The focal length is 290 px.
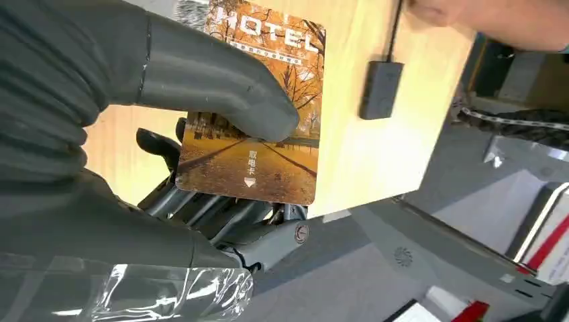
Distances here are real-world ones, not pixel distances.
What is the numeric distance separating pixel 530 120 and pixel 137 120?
2263 mm

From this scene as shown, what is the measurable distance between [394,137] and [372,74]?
0.127m

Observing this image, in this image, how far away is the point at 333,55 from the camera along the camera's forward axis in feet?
0.985

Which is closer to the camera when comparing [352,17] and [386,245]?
[352,17]

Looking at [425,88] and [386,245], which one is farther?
[386,245]

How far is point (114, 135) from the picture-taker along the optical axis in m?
0.206

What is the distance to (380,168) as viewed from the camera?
0.441 metres

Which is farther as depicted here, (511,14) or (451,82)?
(451,82)

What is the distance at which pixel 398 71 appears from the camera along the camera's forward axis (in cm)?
35.2

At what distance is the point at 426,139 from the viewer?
48.9 centimetres

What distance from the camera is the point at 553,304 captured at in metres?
0.955

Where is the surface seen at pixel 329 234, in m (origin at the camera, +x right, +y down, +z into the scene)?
(0.283, 0.453, 1.846)

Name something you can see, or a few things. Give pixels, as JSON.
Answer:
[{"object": "card", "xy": [275, 171]}]

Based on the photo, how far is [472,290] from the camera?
1.118 meters

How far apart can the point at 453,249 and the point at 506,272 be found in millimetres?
192

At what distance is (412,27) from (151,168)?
13.30 inches

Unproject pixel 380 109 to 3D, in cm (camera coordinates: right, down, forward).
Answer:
(11.8, -6.7, 36.0)

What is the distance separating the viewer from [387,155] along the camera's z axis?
0.437 metres
